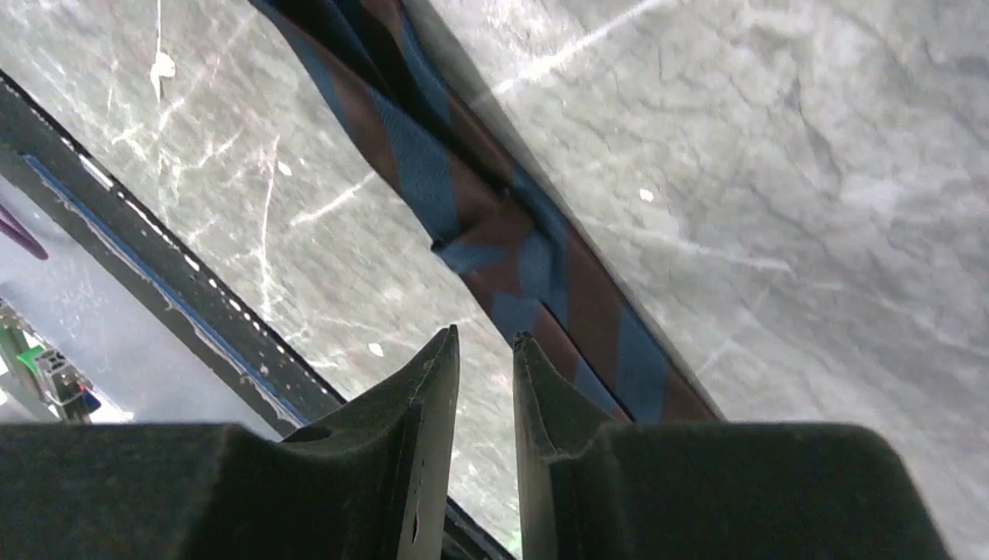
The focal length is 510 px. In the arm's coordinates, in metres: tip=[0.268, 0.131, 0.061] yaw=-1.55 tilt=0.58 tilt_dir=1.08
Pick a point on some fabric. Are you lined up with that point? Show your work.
Fabric: at (510, 244)
Where the gripper would land: (553, 264)
Gap right in the image ≈ -0.015 m
Gap up in the image ≈ 0.006 m
Image right, in the arm's axes = (cos(yaw), sin(yaw)) = (cos(-1.55), sin(-1.55)) = (0.021, -1.000)
Image up, in the arm's axes = (-sin(yaw), cos(yaw)) = (1.000, 0.021)
Move = gap right × image right + gap up × image up = -0.015 × (0.021, -1.000) + 0.006 × (1.000, 0.021) = (0.006, 0.015) m
New position = tip + move = (0.268, 0.131) + (0.006, 0.015) = (0.274, 0.146) m
Length of the move = √(0.006² + 0.015²) = 0.016 m
Lined up (within 0.02 m)? 0.016 < 0.02, so yes
